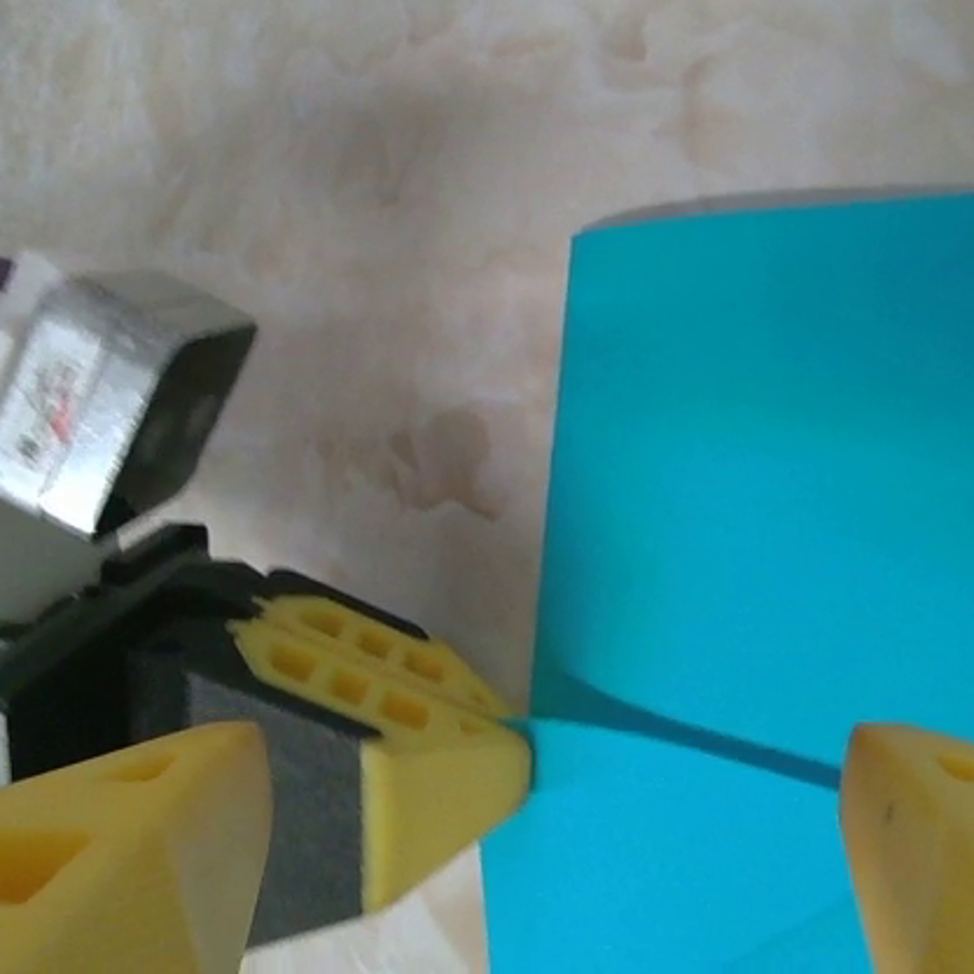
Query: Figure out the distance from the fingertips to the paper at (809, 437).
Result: 3.7 inches
